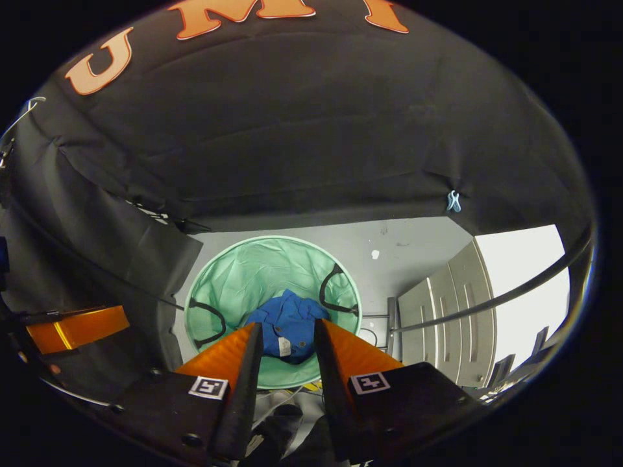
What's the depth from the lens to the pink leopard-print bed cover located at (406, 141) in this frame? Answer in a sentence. I don't see any pink leopard-print bed cover in this image.
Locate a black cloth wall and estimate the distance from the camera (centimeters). (292, 142), 62.8 cm
